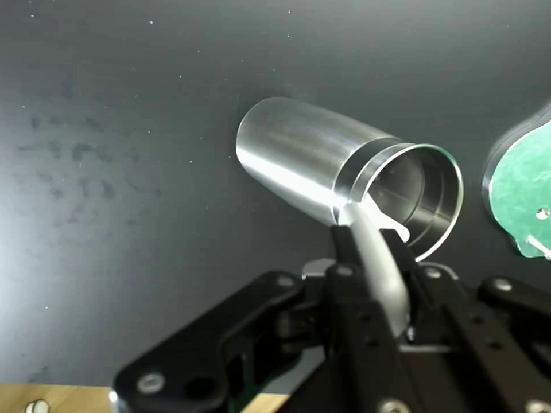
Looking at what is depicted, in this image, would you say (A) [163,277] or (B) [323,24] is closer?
(B) [323,24]

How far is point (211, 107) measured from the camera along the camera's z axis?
1.562 ft

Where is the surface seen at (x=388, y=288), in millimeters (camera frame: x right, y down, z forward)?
(34, 25, 125)

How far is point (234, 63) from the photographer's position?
18.09 inches

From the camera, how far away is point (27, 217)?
0.523m

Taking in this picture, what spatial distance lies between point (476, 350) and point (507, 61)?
47.0 centimetres

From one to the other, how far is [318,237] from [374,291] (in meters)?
0.404

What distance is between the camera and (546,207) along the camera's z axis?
0.494 metres

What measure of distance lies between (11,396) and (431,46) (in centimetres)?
178.3

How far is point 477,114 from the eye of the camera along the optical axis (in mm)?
477

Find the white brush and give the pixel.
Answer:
[379, 264]

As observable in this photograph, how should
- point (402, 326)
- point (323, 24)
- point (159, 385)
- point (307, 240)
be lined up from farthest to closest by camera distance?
point (307, 240), point (323, 24), point (402, 326), point (159, 385)

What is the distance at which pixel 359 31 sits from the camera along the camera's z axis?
448mm

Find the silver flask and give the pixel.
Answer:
[305, 143]

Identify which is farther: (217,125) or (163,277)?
(163,277)

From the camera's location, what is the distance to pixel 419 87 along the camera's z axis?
467 mm

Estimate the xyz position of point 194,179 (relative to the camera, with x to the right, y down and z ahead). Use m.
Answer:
(-0.096, -0.032, 0.505)

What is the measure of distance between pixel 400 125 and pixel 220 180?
221mm

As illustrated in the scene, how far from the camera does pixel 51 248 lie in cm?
53.7
